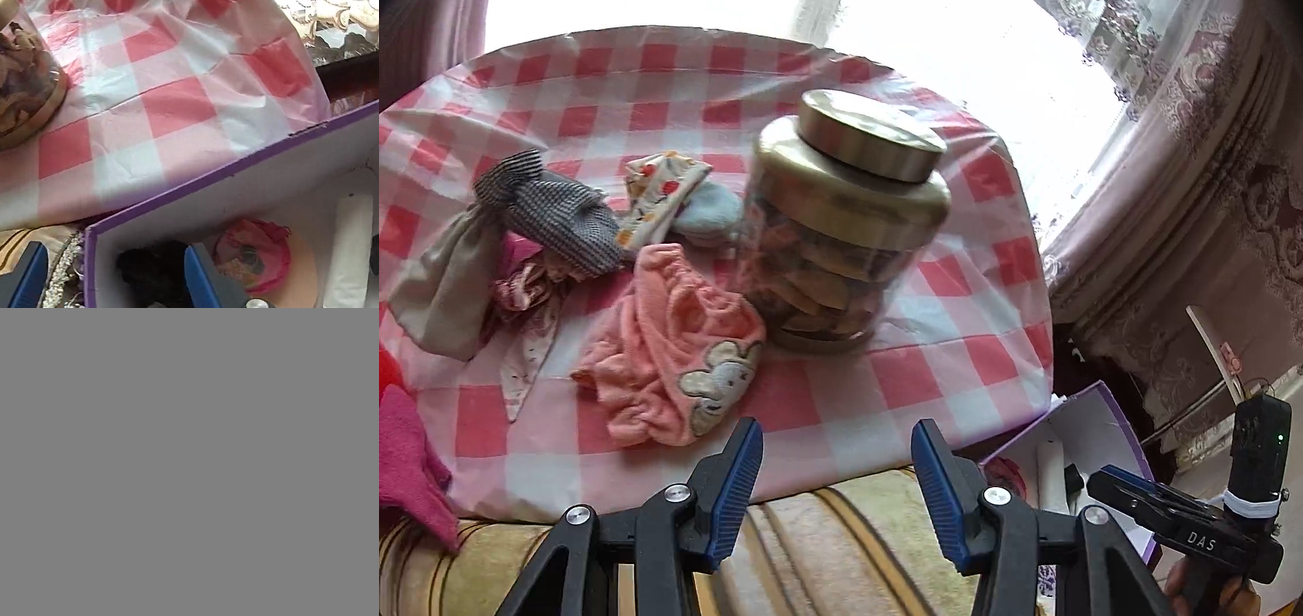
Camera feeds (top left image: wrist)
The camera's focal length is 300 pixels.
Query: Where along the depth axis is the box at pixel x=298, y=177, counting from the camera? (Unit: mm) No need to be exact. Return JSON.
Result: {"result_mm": 270}
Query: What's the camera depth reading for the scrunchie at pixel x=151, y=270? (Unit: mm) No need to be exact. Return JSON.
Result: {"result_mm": 230}
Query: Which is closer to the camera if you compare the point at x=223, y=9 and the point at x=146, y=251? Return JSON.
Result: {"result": "point at x=146, y=251"}
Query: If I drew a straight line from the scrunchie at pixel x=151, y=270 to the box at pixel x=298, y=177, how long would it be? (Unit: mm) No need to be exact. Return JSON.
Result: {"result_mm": 156}
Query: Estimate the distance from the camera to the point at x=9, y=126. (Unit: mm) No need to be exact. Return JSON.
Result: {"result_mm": 267}
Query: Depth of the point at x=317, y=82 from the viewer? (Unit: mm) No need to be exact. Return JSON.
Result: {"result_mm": 274}
